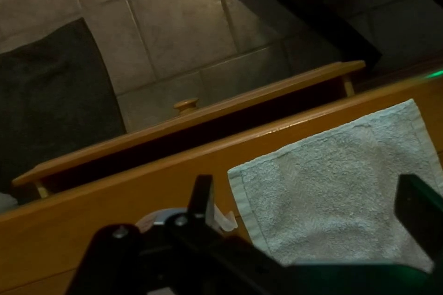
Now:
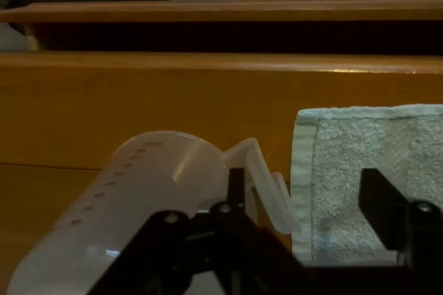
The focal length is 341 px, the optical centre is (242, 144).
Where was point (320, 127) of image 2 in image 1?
[243, 175]
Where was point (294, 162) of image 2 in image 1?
[237, 201]
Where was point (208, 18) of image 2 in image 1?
[161, 134]
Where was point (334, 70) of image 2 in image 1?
[239, 142]
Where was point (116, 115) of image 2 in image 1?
[122, 215]
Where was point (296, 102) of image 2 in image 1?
[224, 167]
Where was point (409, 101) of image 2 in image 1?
[285, 145]
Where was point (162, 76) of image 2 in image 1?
[144, 180]
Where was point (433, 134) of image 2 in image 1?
[303, 157]
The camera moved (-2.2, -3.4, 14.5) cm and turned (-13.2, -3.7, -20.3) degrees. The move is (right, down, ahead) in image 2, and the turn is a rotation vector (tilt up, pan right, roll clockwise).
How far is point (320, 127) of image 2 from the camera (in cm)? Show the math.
Same point in image 1: (243, 175)
Lens distortion: small
Without the rotation = (243, 175) rotated by (13.2, 3.7, 20.3) degrees = (268, 100)
Disparity in x = 268 − 320 = -52 px
Pixels from centre = 268 − 242 = 26 px
Depth = (focal length × move right − pixels from centre × move ahead) / disparity = (341 × (-2.2) − 26 × 14.5) / (-52) = (-750.2 − 377) / (-52) = -1127.2 / (-52) = 21.7 cm
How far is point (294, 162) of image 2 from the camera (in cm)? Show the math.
Same point in image 1: (237, 201)
Lens distortion: small
Without the rotation = (237, 201) rotated by (13.2, 3.7, 20.3) degrees = (253, 122)
Disparity in x = 253 − 294 = -41 px
Pixels from centre = 253 − 242 = 11 px
Depth = (focal length × move right − pixels from centre × move ahead) / disparity = (341 × (-2.2) − 11 × 14.5) / (-41) = (-750.2 − 159.5) / (-41) = -909.7 / (-41) = 22.2 cm
